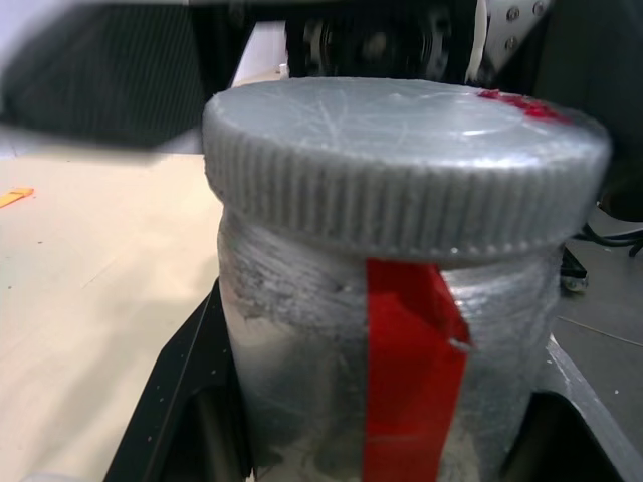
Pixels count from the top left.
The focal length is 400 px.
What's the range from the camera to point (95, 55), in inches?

Depth: 2.4 in.

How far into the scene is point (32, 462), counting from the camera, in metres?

It's roughly 0.210 m from the lens.

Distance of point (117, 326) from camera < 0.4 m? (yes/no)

Yes

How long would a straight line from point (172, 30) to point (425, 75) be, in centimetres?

6.5 cm

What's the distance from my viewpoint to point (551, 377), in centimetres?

Estimated at 6.2 cm.

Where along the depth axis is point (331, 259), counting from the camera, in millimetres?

About 55 mm from the camera.

